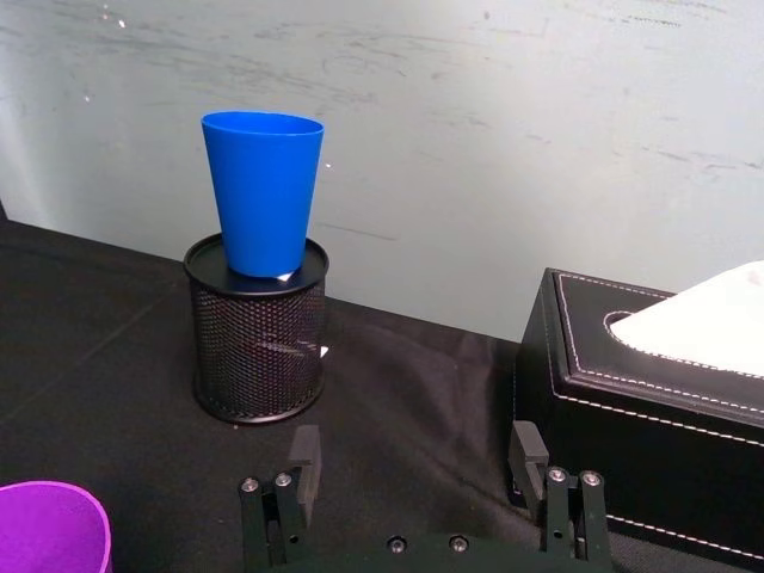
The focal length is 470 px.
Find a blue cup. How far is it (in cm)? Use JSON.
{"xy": [264, 154], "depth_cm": 22.4}
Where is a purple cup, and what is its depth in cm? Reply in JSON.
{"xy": [54, 524], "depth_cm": 16.4}
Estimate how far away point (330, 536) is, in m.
0.24
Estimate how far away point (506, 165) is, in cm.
59.5
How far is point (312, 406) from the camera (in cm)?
31.4
